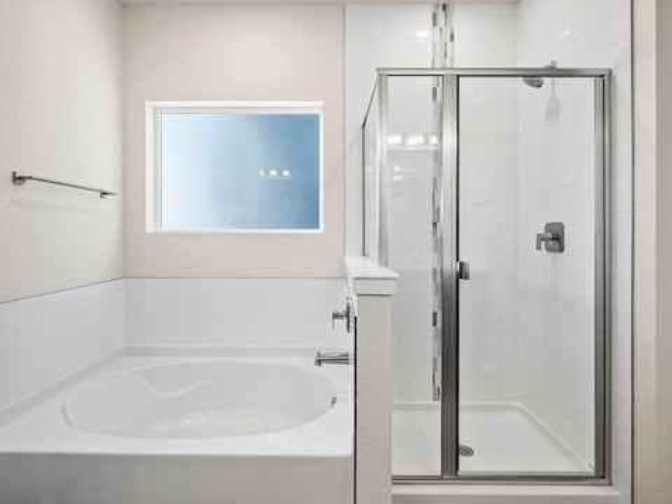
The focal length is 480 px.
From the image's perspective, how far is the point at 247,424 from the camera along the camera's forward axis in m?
2.61

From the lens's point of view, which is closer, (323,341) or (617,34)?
(617,34)

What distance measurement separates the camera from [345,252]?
291cm

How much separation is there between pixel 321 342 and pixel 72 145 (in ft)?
5.64

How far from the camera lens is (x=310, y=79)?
9.40ft

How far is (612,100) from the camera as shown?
2020 mm

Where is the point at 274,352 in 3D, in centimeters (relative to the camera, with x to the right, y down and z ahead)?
(-38, 61, 289)

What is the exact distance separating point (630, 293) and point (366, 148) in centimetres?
148

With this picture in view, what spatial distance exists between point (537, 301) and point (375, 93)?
4.05 ft

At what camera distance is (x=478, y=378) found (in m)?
2.22

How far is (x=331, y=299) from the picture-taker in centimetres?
291

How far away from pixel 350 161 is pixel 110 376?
1774mm

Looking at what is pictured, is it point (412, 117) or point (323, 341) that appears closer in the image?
point (412, 117)

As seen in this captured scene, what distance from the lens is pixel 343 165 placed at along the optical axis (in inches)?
113

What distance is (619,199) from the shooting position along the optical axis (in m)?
1.97

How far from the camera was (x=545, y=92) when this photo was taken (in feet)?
7.19

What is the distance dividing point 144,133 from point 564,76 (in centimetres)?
231

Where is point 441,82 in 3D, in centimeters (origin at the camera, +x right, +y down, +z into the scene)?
(46, -74, 206)

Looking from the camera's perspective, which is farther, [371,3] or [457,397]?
[371,3]

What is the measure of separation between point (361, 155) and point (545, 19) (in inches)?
48.0

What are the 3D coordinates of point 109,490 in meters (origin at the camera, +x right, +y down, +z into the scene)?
(-0.76, 0.80, 1.60)
